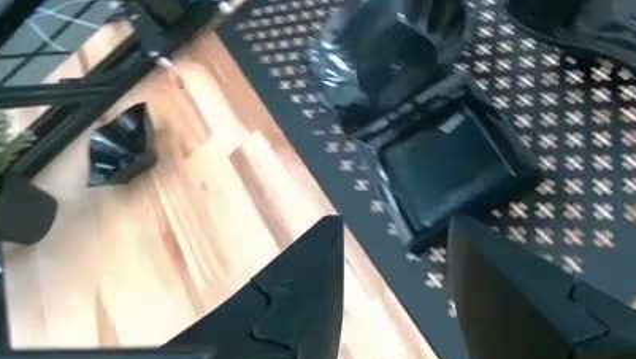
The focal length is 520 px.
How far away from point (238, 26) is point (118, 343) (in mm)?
330

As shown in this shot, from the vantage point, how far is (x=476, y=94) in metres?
0.226

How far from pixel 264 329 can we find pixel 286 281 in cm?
1.3

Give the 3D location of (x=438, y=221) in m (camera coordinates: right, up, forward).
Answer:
(0.051, -0.017, 0.214)

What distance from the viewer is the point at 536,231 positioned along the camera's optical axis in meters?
0.212

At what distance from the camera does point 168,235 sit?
21.44 inches

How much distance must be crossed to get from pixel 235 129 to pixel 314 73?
297mm

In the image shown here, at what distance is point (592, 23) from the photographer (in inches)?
9.14

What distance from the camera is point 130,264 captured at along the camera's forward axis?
0.554 meters

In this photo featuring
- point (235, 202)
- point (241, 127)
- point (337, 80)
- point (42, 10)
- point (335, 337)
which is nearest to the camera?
point (335, 337)

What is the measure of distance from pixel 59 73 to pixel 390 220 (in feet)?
2.426

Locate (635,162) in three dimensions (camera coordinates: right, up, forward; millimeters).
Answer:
(131, 7, 203)

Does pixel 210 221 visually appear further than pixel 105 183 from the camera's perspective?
No

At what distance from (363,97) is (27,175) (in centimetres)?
61.0

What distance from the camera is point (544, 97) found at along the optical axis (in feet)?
0.772

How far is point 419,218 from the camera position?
0.720ft

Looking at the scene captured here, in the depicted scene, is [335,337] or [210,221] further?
[210,221]

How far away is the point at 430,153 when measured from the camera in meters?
0.230

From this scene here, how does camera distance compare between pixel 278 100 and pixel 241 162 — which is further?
pixel 241 162

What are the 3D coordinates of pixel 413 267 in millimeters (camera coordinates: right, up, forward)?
(43, -40, 233)

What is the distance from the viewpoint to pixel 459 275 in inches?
3.76

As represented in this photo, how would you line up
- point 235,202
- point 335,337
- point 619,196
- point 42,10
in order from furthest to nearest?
point 42,10
point 235,202
point 619,196
point 335,337

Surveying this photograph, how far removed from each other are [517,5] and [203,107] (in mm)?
439
